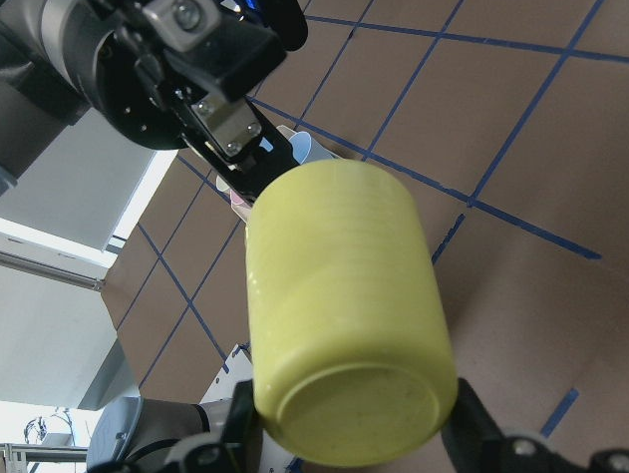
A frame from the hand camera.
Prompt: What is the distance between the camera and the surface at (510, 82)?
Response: About 67.4 centimetres.

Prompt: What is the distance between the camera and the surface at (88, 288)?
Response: About 151.2 centimetres.

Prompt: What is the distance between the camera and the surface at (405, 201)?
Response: About 17.1 centimetres.

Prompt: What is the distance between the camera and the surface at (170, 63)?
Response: About 17.5 centimetres.

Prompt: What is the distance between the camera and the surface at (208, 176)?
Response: About 120.1 centimetres.

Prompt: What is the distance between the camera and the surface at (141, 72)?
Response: About 20.6 centimetres.

